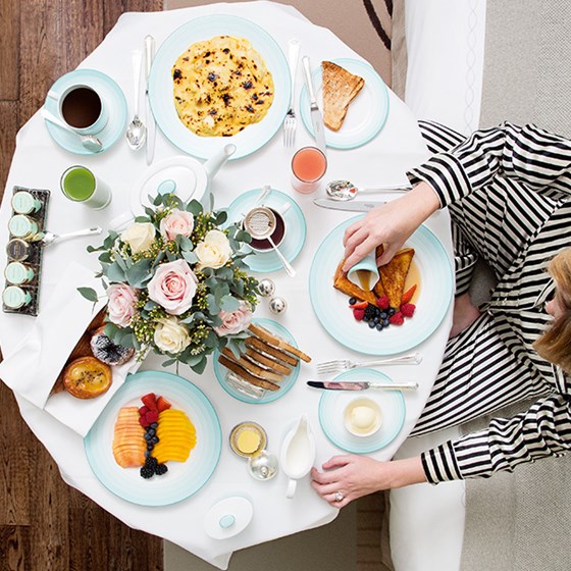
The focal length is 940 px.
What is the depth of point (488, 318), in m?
1.97
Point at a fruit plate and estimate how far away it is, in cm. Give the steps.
Location: (392, 334)
Endpoints: (311, 302), (453, 289)
Span in pixels = √((453 − 311)² + (302 − 289)²) = 143 px
Actual span ≈ 26.6 cm
Distance = focal length × actual span / span in pixels = 940 × 26.6 / 143 = 174.9 cm
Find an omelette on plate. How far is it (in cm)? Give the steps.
Location: (221, 87)
Endpoints: (180, 119), (259, 54)
Span in pixels = √((259 − 180)² + (119 − 54)²) = 102 px
Actual span ≈ 19.3 cm
Distance = focal length × actual span / span in pixels = 940 × 19.3 / 102 = 177.9 cm
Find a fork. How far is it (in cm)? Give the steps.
Location: (291, 111)
Endpoints: (289, 146), (294, 38)
Span in pixels = √((294 − 289)² + (146 − 38)²) = 108 px
Actual span ≈ 20.5 cm
Distance = focal length × actual span / span in pixels = 940 × 20.5 / 108 = 178.4 cm
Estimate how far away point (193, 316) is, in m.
1.51
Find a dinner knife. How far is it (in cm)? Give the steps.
Location: (148, 100)
Endpoints: (148, 36), (150, 163)
Span in pixels = √((150 − 148)² + (163 − 36)²) = 127 px
Actual span ≈ 24.1 cm
Distance = focal length × actual span / span in pixels = 940 × 24.1 / 127 = 178.4 cm
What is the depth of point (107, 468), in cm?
175.7
